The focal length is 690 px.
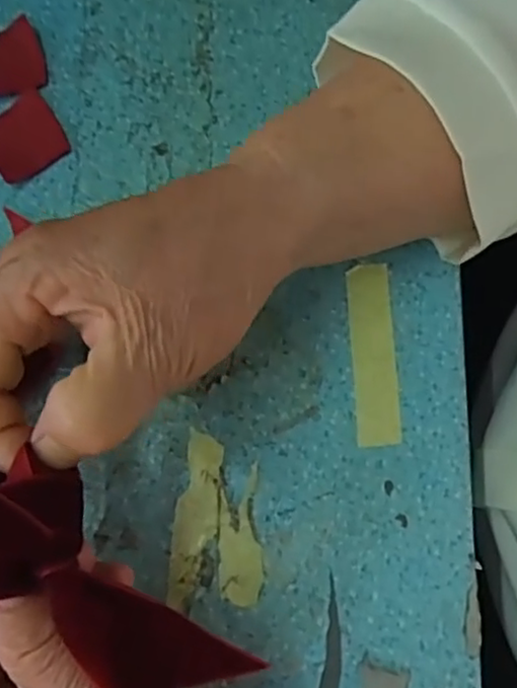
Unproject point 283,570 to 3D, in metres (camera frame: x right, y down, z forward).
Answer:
(0.010, 0.089, 0.265)

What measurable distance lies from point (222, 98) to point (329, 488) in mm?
179

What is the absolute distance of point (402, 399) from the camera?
0.283m

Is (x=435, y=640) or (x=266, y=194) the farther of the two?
(x=435, y=640)

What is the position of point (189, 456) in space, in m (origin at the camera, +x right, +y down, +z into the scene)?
(-0.028, 0.045, 0.274)

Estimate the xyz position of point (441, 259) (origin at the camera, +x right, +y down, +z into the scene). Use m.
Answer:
(0.078, -0.036, 0.297)

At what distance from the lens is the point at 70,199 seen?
0.299 metres

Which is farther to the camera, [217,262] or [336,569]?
[336,569]

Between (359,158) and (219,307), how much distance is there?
7.1cm

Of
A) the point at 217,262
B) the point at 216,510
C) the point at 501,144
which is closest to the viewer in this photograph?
the point at 217,262

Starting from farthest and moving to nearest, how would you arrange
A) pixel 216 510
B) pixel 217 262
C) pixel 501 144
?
pixel 216 510 → pixel 501 144 → pixel 217 262

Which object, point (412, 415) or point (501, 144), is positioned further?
point (412, 415)

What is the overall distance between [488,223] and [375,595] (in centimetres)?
14.9

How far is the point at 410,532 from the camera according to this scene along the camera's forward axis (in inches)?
10.65

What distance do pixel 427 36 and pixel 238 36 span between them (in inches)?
4.06

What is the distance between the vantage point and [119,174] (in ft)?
0.994

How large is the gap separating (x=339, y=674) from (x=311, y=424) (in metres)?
0.096

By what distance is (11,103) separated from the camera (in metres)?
0.307

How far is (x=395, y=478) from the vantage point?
0.903 ft

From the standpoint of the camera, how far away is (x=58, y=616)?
0.619 ft

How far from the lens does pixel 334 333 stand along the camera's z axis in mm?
289

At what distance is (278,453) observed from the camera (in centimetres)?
27.7

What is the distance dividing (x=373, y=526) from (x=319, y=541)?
22mm
